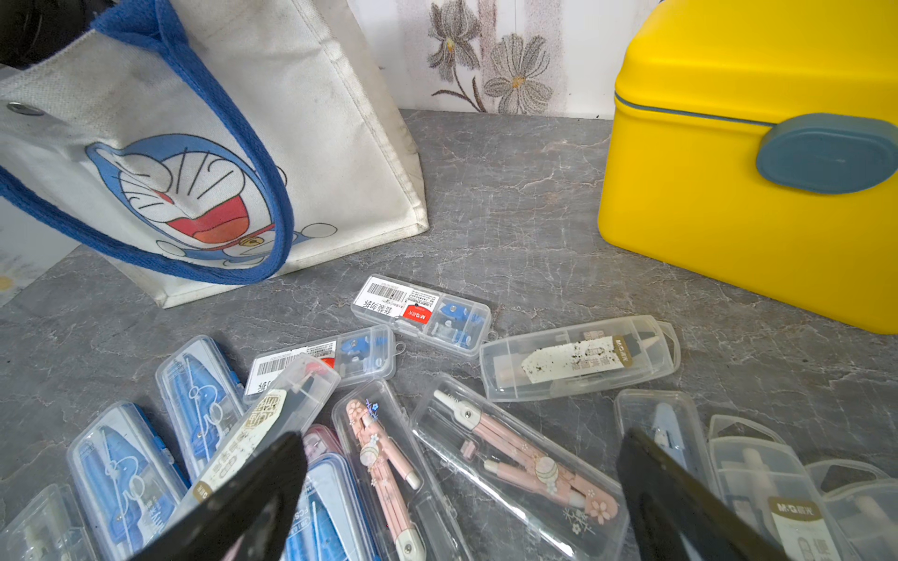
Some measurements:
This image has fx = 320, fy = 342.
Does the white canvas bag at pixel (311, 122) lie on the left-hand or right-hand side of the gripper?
Left
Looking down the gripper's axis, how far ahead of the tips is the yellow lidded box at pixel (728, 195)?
5.0 inches
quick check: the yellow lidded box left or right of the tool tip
Right
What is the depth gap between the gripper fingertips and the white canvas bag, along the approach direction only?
7.8 inches
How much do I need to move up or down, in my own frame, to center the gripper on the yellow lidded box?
1.6 inches up
